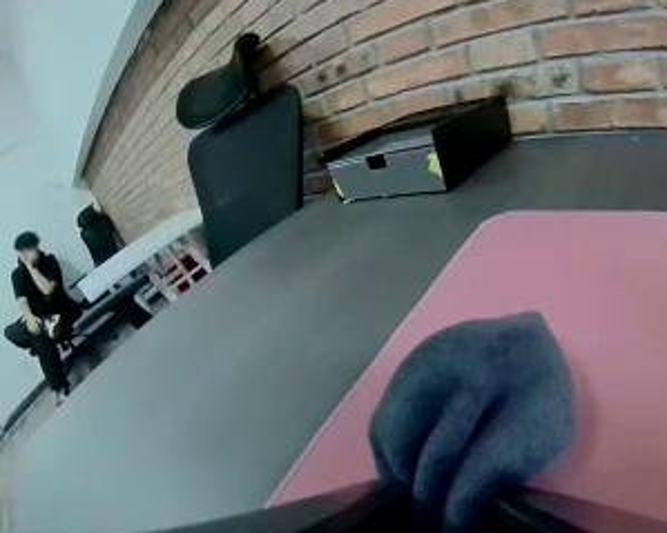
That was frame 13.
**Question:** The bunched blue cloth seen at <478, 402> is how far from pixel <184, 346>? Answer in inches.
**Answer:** 12.6 inches

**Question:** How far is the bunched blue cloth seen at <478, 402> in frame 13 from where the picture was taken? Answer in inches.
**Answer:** Depth: 3.7 inches.

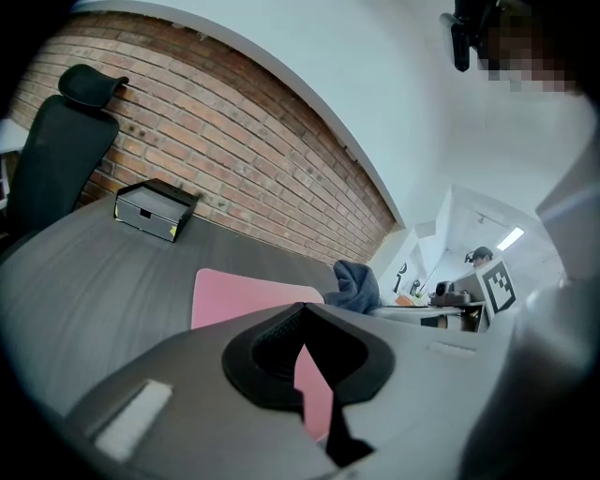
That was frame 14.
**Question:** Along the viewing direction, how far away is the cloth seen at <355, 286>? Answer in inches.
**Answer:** Close to 5.9 inches.

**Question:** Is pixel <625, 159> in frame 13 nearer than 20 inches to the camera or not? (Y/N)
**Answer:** Y.

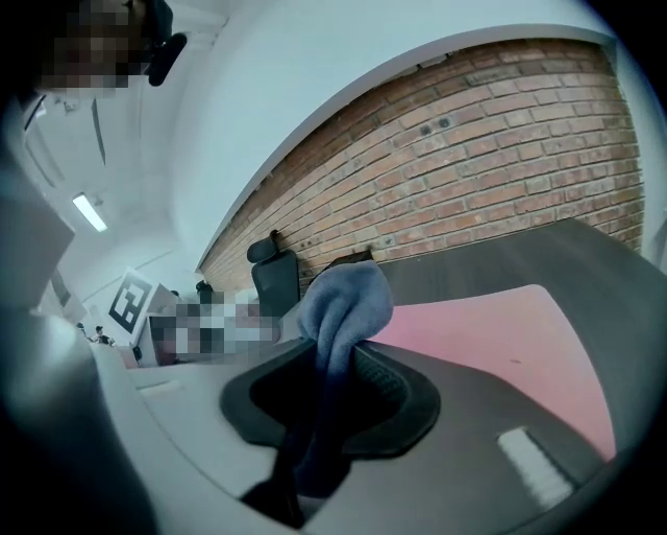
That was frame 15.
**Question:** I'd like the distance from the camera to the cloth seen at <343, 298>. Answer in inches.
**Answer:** Somewhere near 4.4 inches.

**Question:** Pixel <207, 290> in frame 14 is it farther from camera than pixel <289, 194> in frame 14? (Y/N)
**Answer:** N.

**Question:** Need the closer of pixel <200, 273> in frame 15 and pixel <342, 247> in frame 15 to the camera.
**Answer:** Pixel <342, 247> in frame 15 is closer.

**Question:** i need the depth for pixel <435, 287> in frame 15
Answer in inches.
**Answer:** That's 15.7 inches.

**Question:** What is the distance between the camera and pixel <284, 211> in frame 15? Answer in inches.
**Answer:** About 36.3 inches from the camera.

